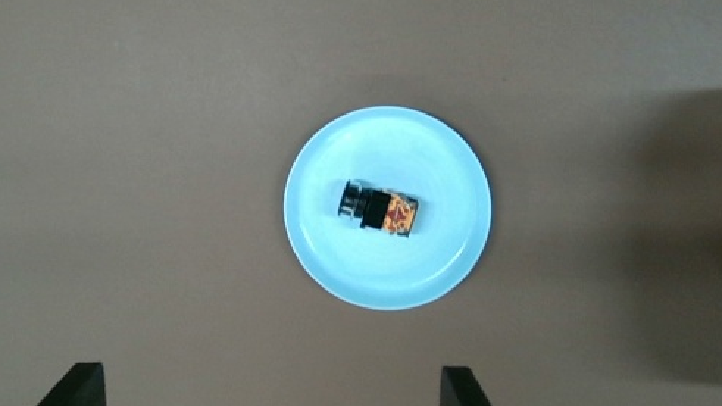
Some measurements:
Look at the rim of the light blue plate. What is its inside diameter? 174 mm.
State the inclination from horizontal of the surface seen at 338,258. 8 degrees.
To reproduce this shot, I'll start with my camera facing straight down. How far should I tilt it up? 10 degrees.
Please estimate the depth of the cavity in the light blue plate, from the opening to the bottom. 12 mm.
